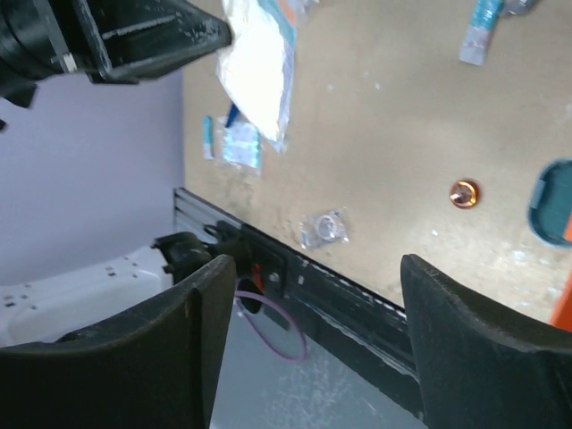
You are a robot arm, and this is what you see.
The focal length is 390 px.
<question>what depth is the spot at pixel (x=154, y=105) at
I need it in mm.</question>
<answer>771</answer>
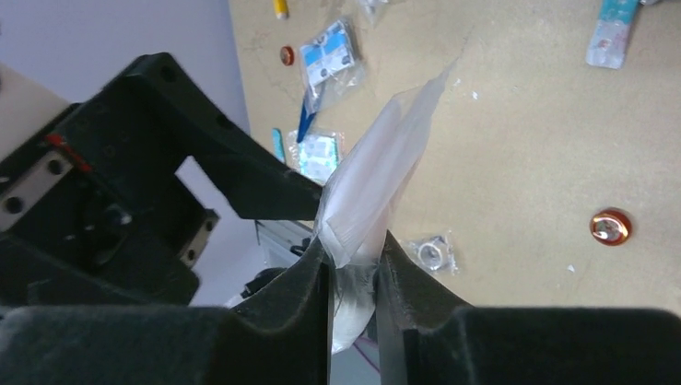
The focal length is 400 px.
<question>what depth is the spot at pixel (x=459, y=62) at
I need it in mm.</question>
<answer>346</answer>
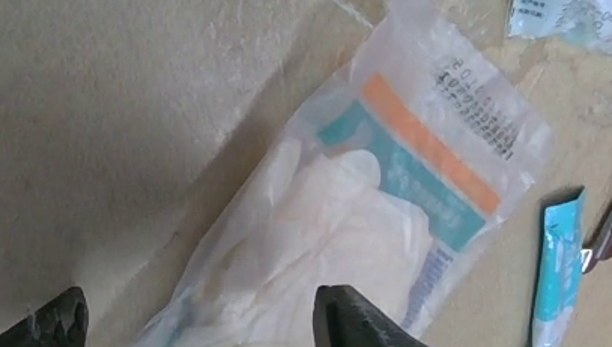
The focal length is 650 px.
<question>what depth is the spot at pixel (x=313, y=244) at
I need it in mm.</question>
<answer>177</answer>
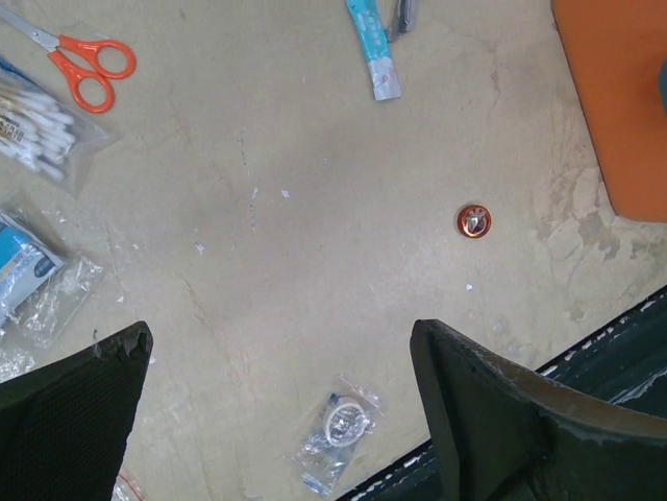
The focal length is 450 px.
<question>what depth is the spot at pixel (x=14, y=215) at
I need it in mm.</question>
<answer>277</answer>
